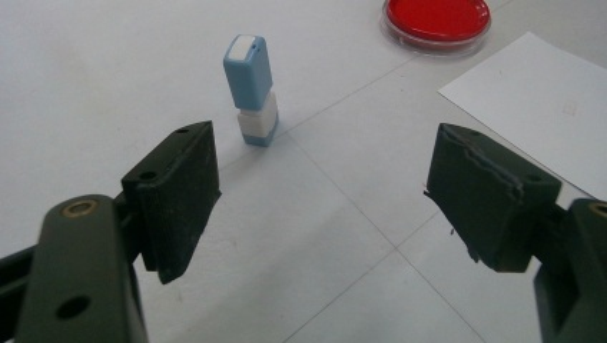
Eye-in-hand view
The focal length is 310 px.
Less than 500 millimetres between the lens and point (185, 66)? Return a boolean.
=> True
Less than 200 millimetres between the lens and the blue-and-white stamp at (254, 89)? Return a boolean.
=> True
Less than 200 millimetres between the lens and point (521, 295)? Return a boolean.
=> True
